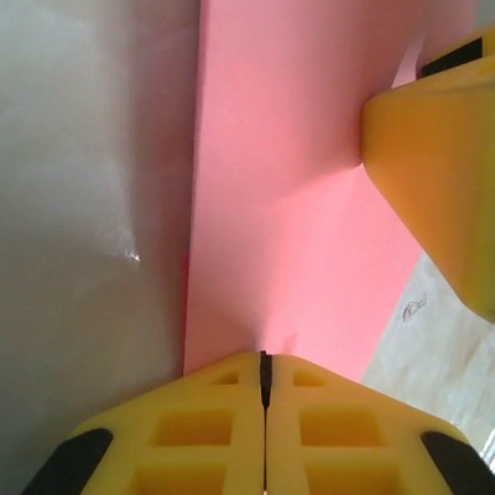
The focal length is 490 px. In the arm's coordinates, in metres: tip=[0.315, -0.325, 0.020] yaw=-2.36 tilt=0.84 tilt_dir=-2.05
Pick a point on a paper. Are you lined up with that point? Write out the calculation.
Paper: at (284, 149)
Where the gripper would land if lowered vertically: (251, 371)
Error right in the picture: about 0.005 m
Error up in the picture: about 0.044 m
Picture right, in the arm's axes = (cos(yaw), sin(yaw)) = (cos(-2.36), sin(-2.36)) = (-0.710, -0.704)
Picture up, in the arm's axes = (-sin(yaw), cos(yaw)) = (0.704, -0.710)
Move = error right * picture right + error up * picture up = 0.005 * (-0.710, -0.704) + 0.044 * (0.704, -0.710) = (0.027, -0.035) m
New position = tip + move = (0.315, -0.325) + (0.027, -0.035) = (0.342, -0.360) m
Length of the move = sqrt(0.027^2 + (-0.035)^2) = 0.044 m
Lined up (within 0.02 m)? 0.044 >= 0.02, so no
